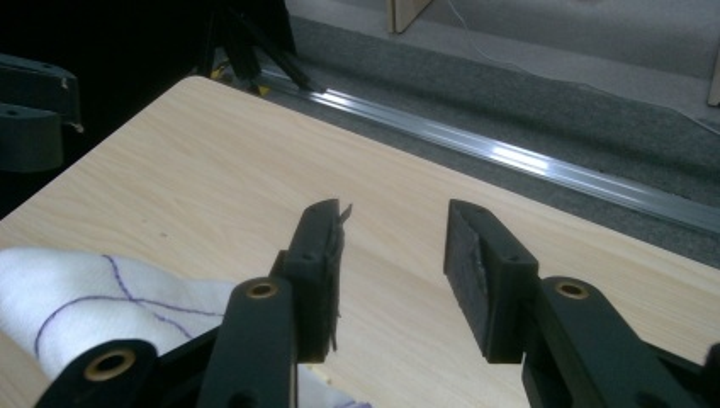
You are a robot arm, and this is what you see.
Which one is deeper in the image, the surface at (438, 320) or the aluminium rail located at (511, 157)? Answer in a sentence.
Depth comparison of the aluminium rail located at (511, 157) and the surface at (438, 320): the farther is the aluminium rail located at (511, 157).
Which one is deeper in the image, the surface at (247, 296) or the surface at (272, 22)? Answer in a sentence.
Depth comparison of the surface at (272, 22) and the surface at (247, 296): the farther is the surface at (272, 22).
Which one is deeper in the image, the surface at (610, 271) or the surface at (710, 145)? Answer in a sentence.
Depth comparison of the surface at (710, 145) and the surface at (610, 271): the farther is the surface at (710, 145).
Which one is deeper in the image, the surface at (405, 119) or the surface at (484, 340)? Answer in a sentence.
Depth comparison of the surface at (484, 340) and the surface at (405, 119): the farther is the surface at (405, 119).
